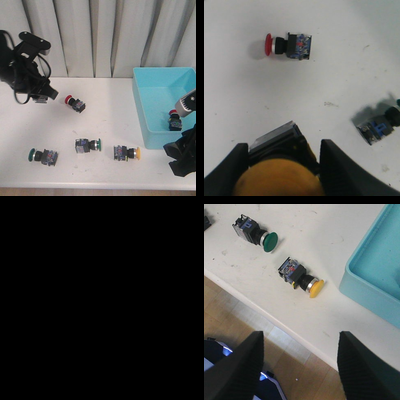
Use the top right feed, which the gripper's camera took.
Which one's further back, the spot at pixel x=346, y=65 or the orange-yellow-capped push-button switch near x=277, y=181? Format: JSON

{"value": "spot at pixel x=346, y=65"}

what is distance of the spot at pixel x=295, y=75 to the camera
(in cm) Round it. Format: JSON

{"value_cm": 33}

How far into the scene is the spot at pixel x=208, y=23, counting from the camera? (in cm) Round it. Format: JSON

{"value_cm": 34}

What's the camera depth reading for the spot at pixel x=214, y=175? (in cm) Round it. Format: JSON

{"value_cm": 7}

